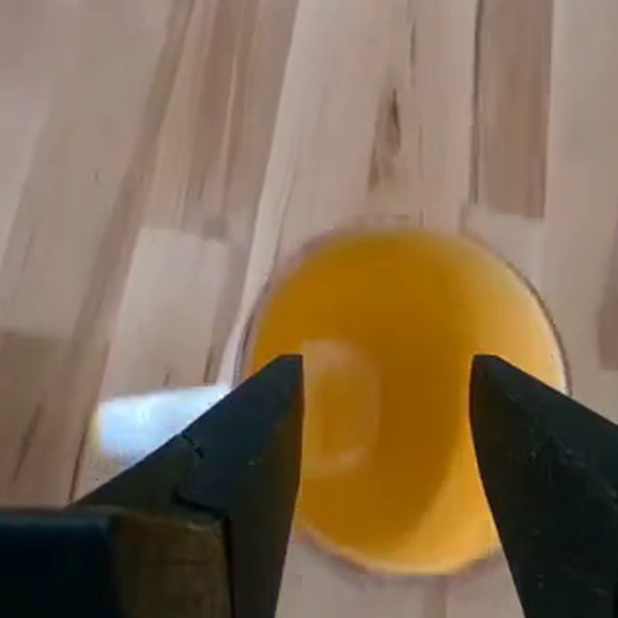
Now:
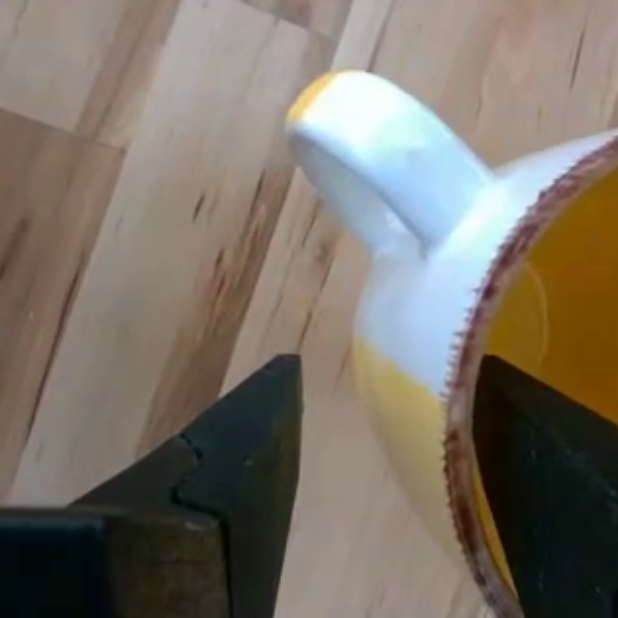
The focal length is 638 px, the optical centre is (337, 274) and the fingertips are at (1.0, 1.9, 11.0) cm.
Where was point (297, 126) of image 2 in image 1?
[229, 312]
